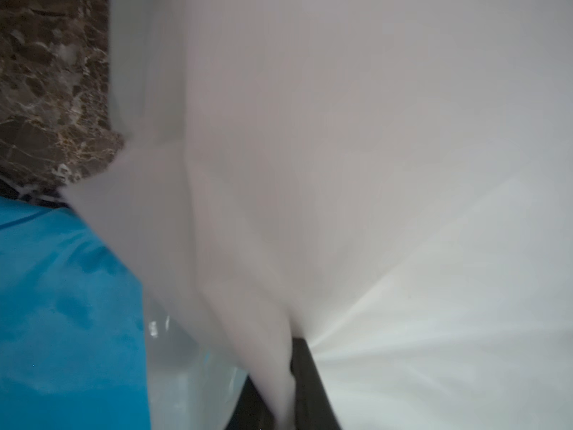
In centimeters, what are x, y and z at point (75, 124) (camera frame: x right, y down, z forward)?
(-13.9, -5.6, 15.6)

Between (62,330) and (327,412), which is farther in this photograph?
(62,330)

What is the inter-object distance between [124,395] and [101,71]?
0.222 metres

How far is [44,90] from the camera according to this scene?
0.486 ft

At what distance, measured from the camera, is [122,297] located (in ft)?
0.562

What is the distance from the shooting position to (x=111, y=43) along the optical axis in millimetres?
148

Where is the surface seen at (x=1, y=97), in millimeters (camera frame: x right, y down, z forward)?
(-175, -68, 145)

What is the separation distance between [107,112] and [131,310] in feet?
0.427

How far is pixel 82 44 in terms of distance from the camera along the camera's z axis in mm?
145

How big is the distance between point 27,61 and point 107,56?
45 millimetres

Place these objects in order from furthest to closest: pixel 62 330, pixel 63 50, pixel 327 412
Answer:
pixel 62 330
pixel 63 50
pixel 327 412

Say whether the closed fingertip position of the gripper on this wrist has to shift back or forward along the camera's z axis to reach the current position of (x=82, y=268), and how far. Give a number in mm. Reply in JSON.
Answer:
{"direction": "forward", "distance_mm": 66}

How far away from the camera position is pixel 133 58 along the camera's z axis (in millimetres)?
152

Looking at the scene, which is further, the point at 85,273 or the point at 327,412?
the point at 85,273

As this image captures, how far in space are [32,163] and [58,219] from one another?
4.3 cm

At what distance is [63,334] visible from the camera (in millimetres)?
165

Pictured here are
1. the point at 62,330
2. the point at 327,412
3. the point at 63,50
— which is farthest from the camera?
the point at 62,330

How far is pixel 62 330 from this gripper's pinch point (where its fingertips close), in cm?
17.1

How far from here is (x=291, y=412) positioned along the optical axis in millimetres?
62

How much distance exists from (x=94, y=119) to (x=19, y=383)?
0.594 ft

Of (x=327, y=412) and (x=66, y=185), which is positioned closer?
(x=327, y=412)

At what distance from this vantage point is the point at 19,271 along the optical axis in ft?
0.488

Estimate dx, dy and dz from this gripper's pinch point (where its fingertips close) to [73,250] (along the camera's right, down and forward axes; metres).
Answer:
(-0.141, -0.028, 0.063)

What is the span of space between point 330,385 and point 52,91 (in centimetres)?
25.1

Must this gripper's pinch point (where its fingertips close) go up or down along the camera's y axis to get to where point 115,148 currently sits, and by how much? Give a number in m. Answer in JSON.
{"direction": "up", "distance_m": 0.093}

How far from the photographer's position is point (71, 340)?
6.60 inches

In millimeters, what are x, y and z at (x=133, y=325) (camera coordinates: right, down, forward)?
(-113, 76, 177)
